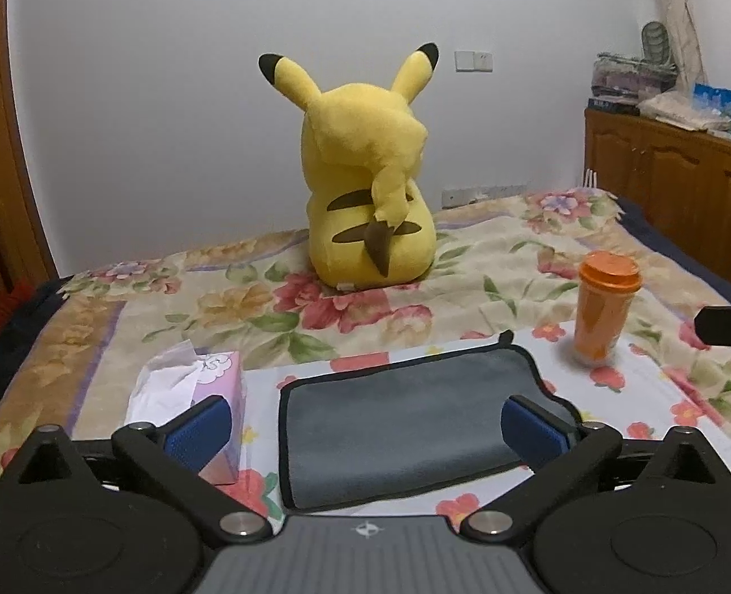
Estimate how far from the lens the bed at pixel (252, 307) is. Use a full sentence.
From the viewpoint of this photo, the bed at pixel (252, 307) is 734 mm away.
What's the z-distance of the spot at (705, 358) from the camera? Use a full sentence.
Measured from the camera, the spot at (705, 358) is 467 mm away.
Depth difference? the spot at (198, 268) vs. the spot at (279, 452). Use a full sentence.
Relative to the spot at (279, 452), the spot at (198, 268) is further back by 498 mm.
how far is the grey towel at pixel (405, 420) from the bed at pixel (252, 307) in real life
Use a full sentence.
distance from the bed at pixel (252, 307) to the grey towel at pixel (405, 420) is roughly 411 mm
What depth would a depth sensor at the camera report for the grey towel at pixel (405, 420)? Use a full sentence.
The depth at the grey towel at pixel (405, 420) is 421 mm.
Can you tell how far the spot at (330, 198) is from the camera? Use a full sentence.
The spot at (330, 198) sits 722 mm from the camera.
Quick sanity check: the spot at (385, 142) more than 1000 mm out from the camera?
No.
